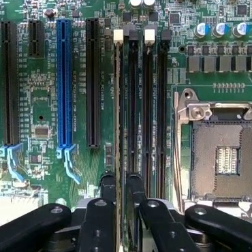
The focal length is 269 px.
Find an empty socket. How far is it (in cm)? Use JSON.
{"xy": [231, 157], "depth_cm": 19.1}
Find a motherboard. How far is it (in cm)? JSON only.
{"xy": [40, 90], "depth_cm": 20.0}
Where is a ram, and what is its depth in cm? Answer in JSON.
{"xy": [119, 107], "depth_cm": 19.3}
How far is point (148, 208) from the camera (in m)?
0.103
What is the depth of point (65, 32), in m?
0.186
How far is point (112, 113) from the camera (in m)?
0.196
